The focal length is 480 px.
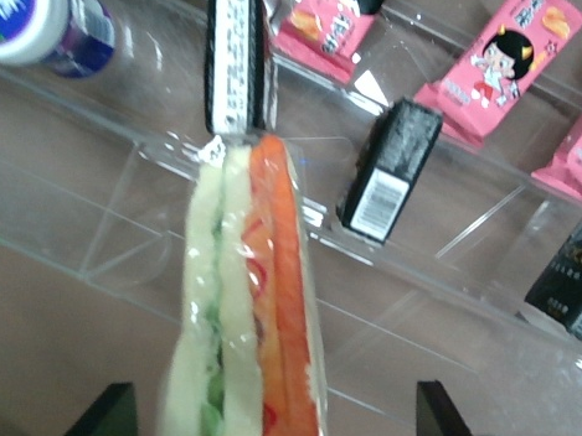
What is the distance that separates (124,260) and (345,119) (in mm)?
213

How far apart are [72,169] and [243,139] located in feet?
0.71

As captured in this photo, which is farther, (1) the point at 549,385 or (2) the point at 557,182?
(1) the point at 549,385

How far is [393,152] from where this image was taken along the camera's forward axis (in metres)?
0.24

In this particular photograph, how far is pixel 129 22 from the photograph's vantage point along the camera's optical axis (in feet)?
1.20

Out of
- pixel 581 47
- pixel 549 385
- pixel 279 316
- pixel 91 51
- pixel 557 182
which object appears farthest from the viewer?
pixel 549 385

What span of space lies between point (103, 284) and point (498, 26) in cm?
35.2

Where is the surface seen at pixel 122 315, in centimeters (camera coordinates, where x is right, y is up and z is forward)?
(-14.1, -8.2, 40.4)

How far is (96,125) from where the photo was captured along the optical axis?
0.38 m

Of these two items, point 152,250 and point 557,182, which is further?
point 152,250

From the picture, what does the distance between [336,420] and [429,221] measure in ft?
0.62

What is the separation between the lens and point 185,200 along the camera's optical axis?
0.39 m

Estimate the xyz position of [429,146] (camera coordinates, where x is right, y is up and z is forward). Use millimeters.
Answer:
(71, 36, 241)

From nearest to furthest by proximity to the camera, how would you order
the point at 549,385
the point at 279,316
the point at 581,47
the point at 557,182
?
the point at 279,316
the point at 557,182
the point at 581,47
the point at 549,385

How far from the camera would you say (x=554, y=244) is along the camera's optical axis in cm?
38.7

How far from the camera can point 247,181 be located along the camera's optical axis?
0.21 m

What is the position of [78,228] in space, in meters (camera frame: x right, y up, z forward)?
(-0.172, -0.009, 0.395)

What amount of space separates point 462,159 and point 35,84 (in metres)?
0.34

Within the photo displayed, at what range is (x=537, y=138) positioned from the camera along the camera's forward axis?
14.88 inches

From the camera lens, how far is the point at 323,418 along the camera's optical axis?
0.547ft

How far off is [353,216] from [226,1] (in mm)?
123

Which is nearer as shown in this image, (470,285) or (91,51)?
(91,51)

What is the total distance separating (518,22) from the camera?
0.30 m
